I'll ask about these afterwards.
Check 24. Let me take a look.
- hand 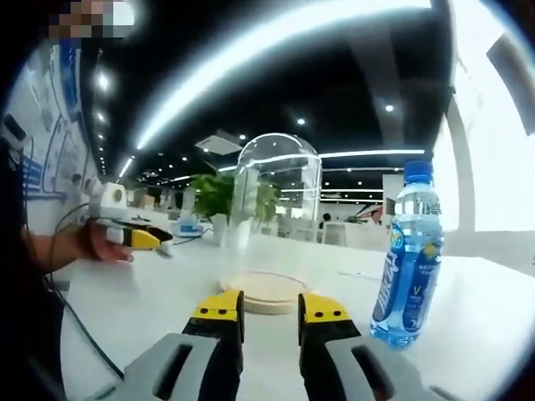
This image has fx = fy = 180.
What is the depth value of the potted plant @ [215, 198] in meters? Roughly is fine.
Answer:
0.6 m
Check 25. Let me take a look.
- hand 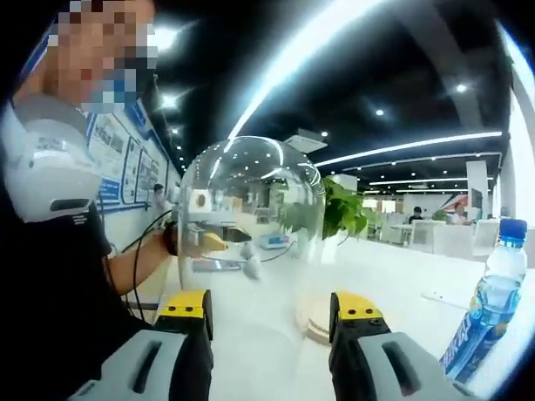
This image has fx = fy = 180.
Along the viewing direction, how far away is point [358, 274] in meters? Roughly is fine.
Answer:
0.5 m
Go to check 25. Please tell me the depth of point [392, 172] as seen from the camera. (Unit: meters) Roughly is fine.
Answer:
4.6 m
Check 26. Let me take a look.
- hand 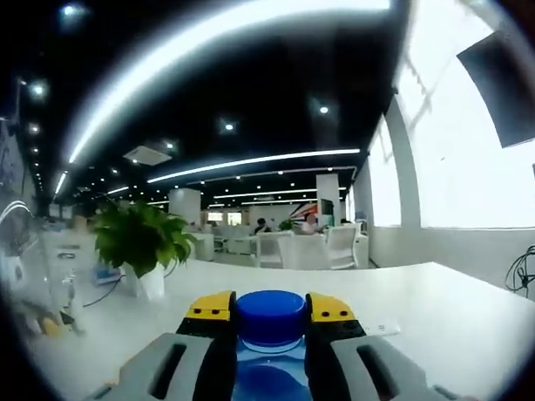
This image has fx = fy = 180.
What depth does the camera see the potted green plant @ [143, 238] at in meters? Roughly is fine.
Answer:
0.4 m
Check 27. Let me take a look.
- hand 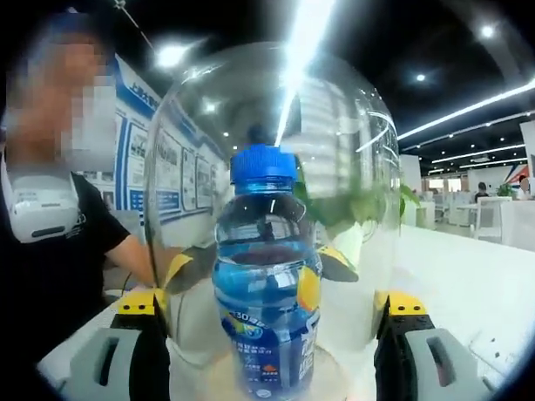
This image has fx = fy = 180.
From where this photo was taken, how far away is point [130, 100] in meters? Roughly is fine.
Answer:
1.4 m
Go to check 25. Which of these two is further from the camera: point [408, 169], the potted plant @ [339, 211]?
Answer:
Point [408, 169]
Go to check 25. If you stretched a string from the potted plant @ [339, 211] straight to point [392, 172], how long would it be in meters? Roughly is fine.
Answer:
5.4 m
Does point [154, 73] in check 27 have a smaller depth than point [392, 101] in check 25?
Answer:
Yes
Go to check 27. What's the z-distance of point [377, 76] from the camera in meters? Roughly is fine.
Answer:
2.0 m
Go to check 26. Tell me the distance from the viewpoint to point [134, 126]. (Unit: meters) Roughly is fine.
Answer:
2.5 m
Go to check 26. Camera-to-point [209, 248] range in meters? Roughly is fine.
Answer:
4.5 m
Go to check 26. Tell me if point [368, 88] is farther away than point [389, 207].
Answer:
No
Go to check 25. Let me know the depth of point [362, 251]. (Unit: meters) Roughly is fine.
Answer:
0.9 m
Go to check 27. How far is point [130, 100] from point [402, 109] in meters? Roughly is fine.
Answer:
4.3 m
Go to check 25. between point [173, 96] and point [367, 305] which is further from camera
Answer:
Point [173, 96]
